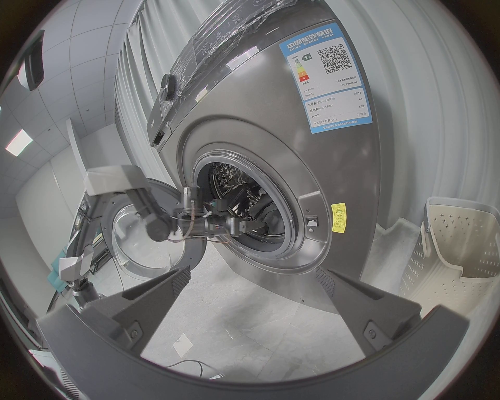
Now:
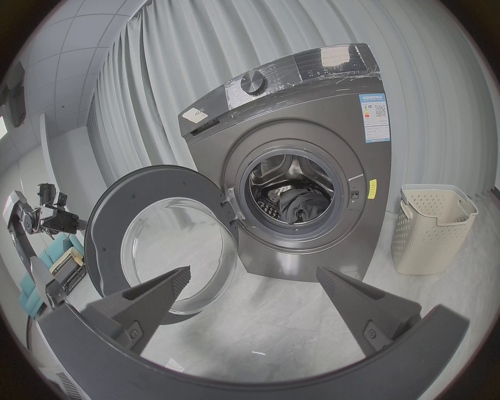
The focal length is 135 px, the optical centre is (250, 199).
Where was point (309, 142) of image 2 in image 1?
[234, 144]
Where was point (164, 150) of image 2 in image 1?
hidden
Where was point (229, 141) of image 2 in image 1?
[175, 149]
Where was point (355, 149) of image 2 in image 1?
[296, 148]
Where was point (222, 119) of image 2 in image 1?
[164, 130]
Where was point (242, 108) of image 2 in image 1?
[169, 116]
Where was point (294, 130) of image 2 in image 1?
[214, 132]
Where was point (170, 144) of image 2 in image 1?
hidden
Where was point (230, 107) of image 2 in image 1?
[162, 118]
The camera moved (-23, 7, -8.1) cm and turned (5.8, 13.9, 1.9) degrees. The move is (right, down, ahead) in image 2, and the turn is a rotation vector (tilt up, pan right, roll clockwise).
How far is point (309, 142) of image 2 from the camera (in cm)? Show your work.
Same point in image 1: (234, 144)
Lens distortion: too large to triangulate
Estimated depth ≈ 30.2 cm
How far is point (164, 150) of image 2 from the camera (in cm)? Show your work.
Same point in image 1: hidden, so can't triangulate
Estimated depth ≈ 105.1 cm
